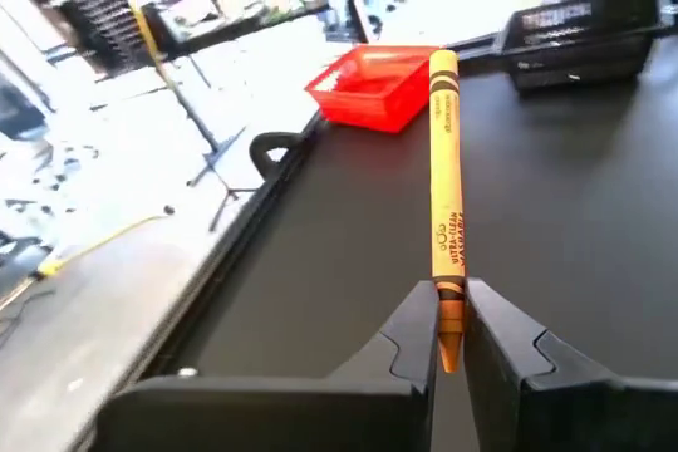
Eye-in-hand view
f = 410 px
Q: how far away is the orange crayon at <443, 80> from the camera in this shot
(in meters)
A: 0.119 meters
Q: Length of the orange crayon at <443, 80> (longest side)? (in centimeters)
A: 9.2 centimeters
